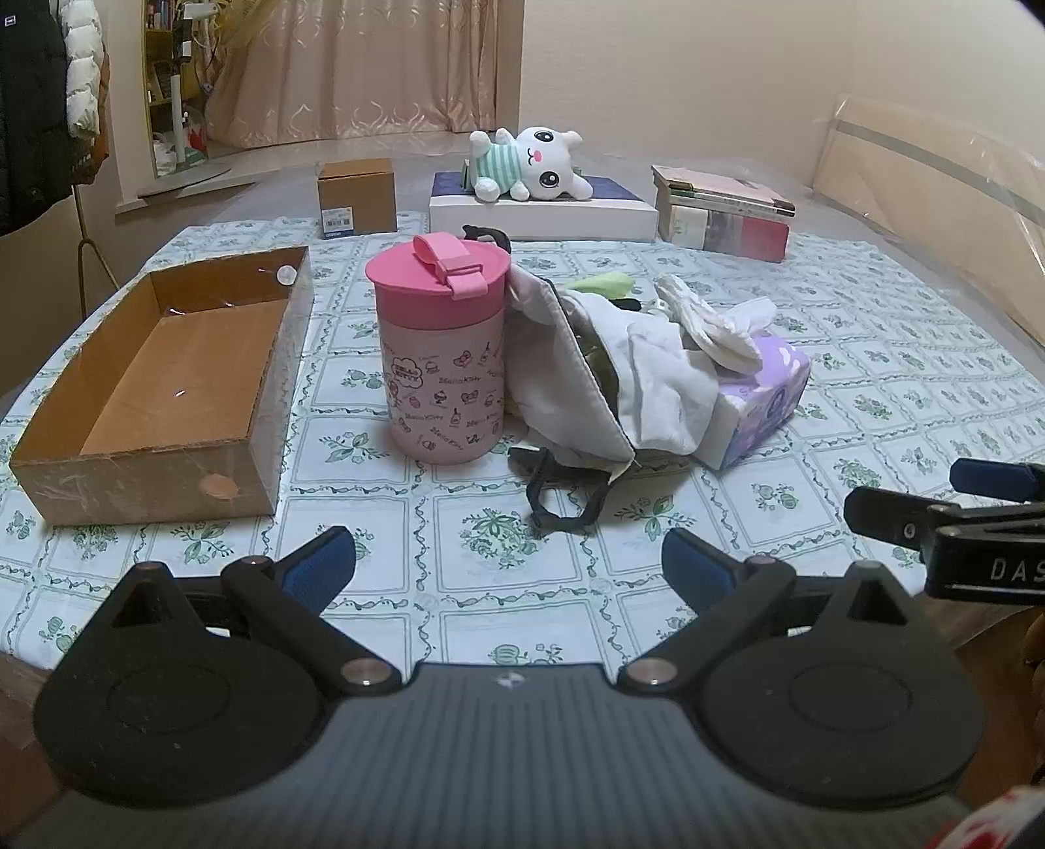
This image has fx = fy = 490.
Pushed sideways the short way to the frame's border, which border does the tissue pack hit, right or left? Right
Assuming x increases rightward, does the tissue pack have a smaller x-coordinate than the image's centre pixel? No
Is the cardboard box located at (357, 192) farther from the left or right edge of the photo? Right
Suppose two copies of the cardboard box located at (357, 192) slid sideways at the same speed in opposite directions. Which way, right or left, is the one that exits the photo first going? Left
